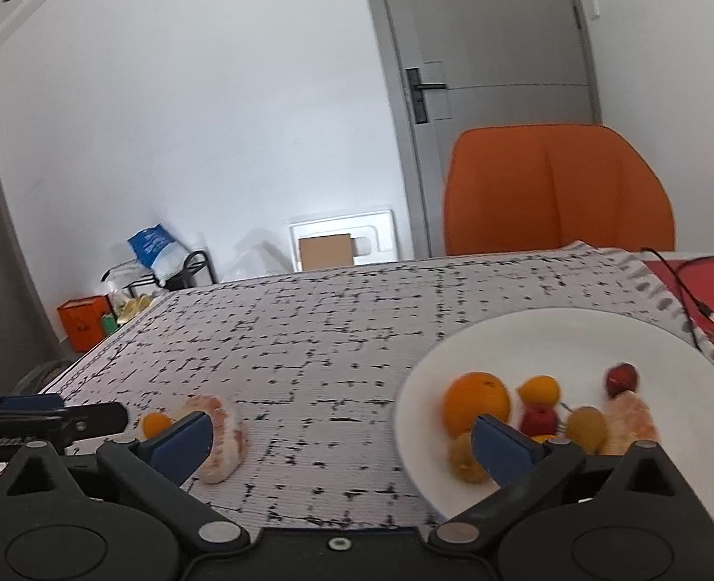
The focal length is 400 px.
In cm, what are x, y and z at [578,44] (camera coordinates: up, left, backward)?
(102.4, -91.3, -125.8)

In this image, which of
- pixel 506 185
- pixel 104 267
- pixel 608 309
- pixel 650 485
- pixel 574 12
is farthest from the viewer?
pixel 104 267

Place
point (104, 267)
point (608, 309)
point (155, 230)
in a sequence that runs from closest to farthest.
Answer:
point (608, 309), point (155, 230), point (104, 267)

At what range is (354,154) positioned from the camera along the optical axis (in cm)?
164.1

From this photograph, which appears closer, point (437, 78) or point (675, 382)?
point (675, 382)

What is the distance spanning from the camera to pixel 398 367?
0.31 m

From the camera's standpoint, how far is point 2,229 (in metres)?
1.82

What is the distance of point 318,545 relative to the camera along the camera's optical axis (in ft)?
0.17

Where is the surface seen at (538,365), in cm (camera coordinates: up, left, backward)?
(-5.0, -12.6, -25.7)

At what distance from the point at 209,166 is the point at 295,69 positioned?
1.991ft

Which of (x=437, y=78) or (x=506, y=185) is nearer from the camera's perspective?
(x=506, y=185)

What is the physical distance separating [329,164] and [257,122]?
377 millimetres

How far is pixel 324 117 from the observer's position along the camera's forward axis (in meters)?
1.60

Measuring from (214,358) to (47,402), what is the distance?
19.1 centimetres

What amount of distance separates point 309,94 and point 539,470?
68.49 inches

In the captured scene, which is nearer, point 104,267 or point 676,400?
point 676,400

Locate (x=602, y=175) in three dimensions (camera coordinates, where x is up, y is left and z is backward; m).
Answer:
(0.230, -0.475, -0.662)

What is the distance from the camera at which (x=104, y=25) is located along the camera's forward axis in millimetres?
1492

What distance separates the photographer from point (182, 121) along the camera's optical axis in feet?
5.54

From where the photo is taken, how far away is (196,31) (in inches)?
58.81

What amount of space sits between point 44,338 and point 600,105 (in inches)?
132.56

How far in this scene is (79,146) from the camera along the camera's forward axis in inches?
70.45

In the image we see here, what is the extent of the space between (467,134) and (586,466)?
730 millimetres
